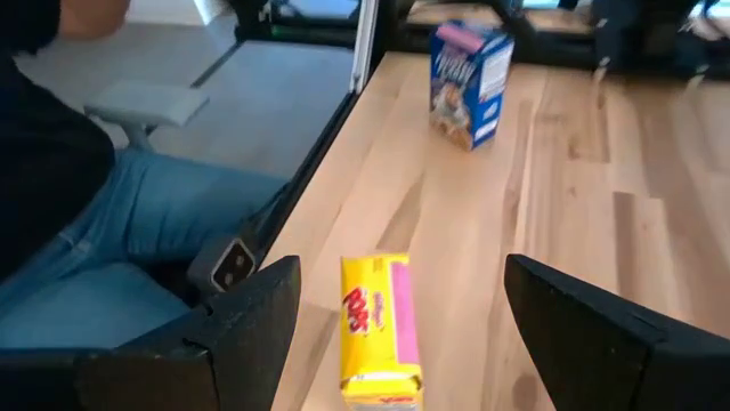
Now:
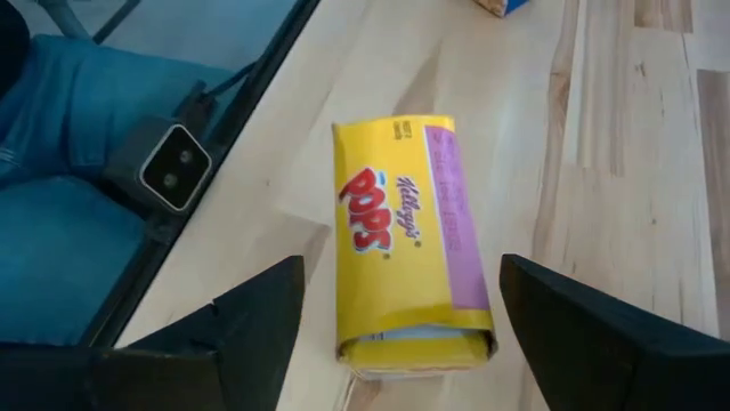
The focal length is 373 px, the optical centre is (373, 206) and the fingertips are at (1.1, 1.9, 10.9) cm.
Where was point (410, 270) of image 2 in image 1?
[377, 343]
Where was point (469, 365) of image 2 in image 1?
[410, 396]
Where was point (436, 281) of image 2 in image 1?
[390, 349]
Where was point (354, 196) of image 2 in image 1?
[350, 302]
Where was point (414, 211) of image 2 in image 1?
[381, 311]
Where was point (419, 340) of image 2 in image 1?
[381, 380]
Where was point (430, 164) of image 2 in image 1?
[391, 285]
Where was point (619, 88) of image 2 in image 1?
[556, 206]
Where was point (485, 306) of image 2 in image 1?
[417, 363]
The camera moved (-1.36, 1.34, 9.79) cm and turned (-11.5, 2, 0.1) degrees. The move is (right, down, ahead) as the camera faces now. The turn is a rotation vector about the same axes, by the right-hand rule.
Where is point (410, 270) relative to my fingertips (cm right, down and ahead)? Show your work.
Same point in image 1: (377, 343)
Lens distortion: small
Corrected for the turn = (377, 343) rotated by (11.5, -2, -0.1) degrees = (364, 263)
Disparity in x = 364 − 410 = -46 px
Pixels from centre = 364 − 373 = -9 px
Depth = (focal length × move right − pixels from centre × move ahead) ÷ disparity = (373 × (-1.36) − (-9) × 9.79) ÷ (-46) = (-507.28 − (-88.11)) ÷ (-46) = -419.17 ÷ (-46) = 9.1 cm
Right of the camera = (x − centre x) × depth ÷ focal length = (410 − 373) × 9.1 ÷ 373 = 0.9 cm
Down from the camera = (y − centre y) × depth ÷ focal length = (270 − 206) × 9.1 ÷ 373 = 1.6 cm
Offset = (right, down, depth) − fingertips = (0.9, 1.6, 9.1) − (1.1, 1.9, 10.9) = (-0.2, -0.3, -1.8) cm
Would closing now pinch that exact spot? yes
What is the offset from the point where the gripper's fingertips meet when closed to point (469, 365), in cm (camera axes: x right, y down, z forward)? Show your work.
Same point in image 1: (410, 396)
Lens distortion: small
Corrected for the turn = (410, 396) rotated by (11.5, -2, -0.1) degrees = (395, 309)
Disparity in x = 395 − 469 = -74 px
Pixels from centre = 395 − 373 = 22 px
Depth = (focal length × move right − pixels from centre × move ahead) ÷ disparity = (373 × (-1.36) − 22 × 9.79) ÷ (-74) = (-507.28 − 215.38) ÷ (-74) = -722.66 ÷ (-74) = 9.8 cm
Right of the camera = (x − centre x) × depth ÷ focal length = (469 − 373) × 9.8 ÷ 373 = 2.5 cm
Down from the camera = (y − centre y) × depth ÷ focal length = (365 − 206) × 9.8 ÷ 373 = 4.2 cm
Offset = (right, down, depth) − fingertips = (2.5, 4.2, 9.8) − (1.1, 1.9, 10.9) = (1.4, 2.3, -1.1) cm
Would closing now pinch that exact spot? maybe
